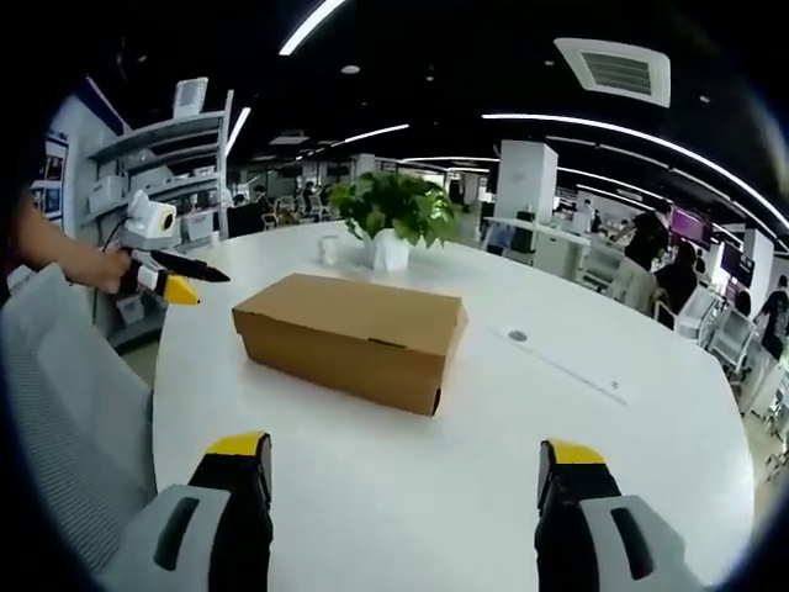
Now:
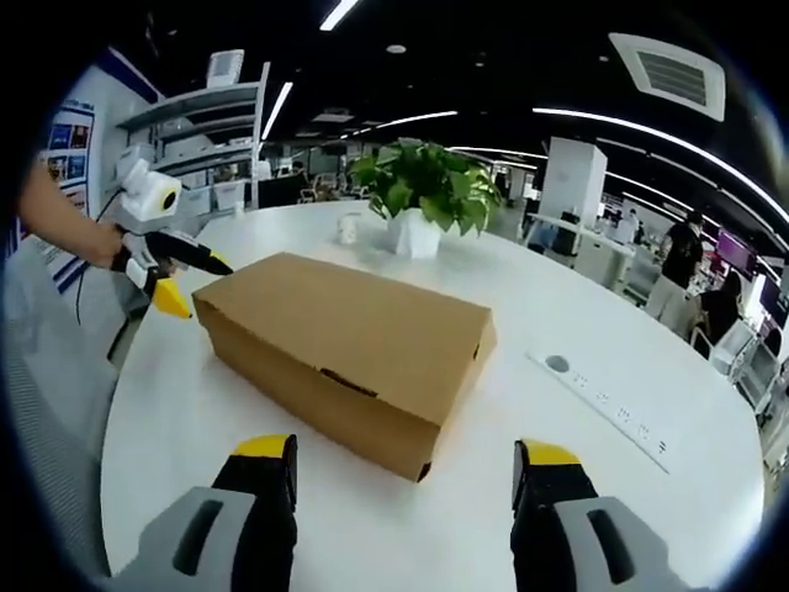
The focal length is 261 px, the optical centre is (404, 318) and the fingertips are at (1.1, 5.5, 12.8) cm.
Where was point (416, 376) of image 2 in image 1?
[423, 335]
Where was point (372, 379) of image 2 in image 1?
[397, 339]
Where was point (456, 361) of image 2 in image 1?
[445, 327]
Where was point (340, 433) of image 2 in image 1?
[365, 391]
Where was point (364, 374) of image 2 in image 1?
[391, 338]
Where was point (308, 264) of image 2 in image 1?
[318, 280]
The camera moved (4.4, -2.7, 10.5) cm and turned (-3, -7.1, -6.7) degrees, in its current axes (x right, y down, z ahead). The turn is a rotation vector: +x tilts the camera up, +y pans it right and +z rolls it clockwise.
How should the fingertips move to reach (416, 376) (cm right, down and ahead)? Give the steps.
Same point in image 1: (423, 335)
Lens distortion: small
Without the rotation = (423, 335) rotated by (3, 7.1, 6.7) degrees = (454, 326)
Shift in y = 326 - 376 = -50 px
Pixels from centre = 326 - 318 = 8 px
Depth = (focal length * move down - pixels from centre * move ahead) / shift = (261 * (-2.7) - 8 * 10.5) / (-50) = (-704.7 - 84) / (-50) = -788.7 / (-50) = 15.8 cm
Right of the camera = (x - centre x) * depth / focal length = (416 - 404) * 15.8 / 261 = 0.7 cm
Down from the camera = (y - centre y) * depth / focal length = (376 - 318) * 15.8 / 261 = 3.5 cm
Offset = (right, down, depth) - fingertips = (0.7, 3.5, 15.8) - (1.1, 5.5, 12.8) = (-0.4, -2.0, 3.0) cm
Between the fingers? no
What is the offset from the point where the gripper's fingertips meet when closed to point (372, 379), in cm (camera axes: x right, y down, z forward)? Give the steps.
Same point in image 1: (397, 339)
Lens distortion: small
Without the rotation = (397, 339) rotated by (3, 7.1, 6.7) degrees = (428, 326)
Shift in x = 428 - 372 = 56 px
Pixels from centre = 428 - 404 = 24 px
Depth = (focal length * move right - pixels from centre * move ahead) / shift = (261 * 4.4 - 24 * 10.5) / 56 = (1148.4 - 252) / 56 = 896.4 / 56 = 16.0 cm
Right of the camera = (x - centre x) * depth / focal length = (372 - 404) * 16.0 / 261 = -2.0 cm
Down from the camera = (y - centre y) * depth / focal length = (379 - 318) * 16.0 / 261 = 3.7 cm
Offset = (right, down, depth) - fingertips = (-2.0, 3.7, 16.0) - (1.1, 5.5, 12.8) = (-3.1, -1.8, 3.2) cm
Between the fingers? no
